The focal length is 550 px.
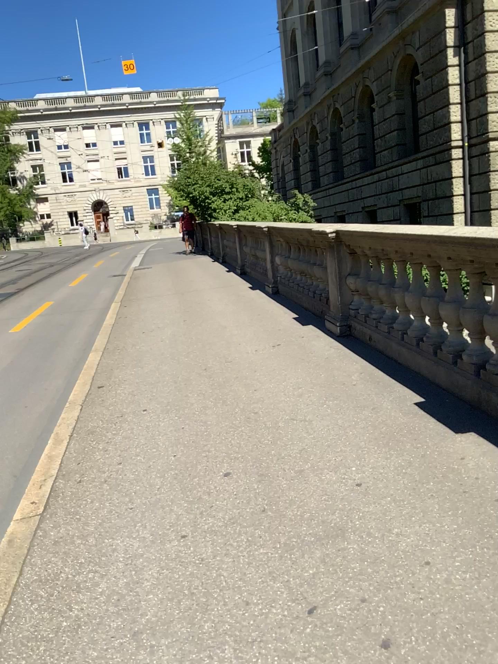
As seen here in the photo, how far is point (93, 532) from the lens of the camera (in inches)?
102

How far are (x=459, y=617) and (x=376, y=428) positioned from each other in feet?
5.02

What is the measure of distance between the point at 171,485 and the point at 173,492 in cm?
9

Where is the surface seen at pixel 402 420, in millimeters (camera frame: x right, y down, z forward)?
(919, 545, 3338)

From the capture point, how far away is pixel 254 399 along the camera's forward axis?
4078mm

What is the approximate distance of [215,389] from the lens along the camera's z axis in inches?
173

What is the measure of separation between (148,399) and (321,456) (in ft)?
5.85

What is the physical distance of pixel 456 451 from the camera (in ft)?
9.33

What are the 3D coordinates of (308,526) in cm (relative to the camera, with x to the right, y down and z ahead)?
(26, 86, 242)

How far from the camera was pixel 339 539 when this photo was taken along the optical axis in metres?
2.30

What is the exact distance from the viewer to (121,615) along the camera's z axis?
203cm

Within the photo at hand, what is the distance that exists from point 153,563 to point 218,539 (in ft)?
0.96

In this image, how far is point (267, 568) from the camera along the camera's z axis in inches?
86.1

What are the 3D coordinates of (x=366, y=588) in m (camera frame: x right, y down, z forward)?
(0.42, 0.93, 2.00)

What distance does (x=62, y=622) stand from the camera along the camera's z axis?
6.63 ft

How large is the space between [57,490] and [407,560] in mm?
1896

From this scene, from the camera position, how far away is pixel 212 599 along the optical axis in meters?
2.05
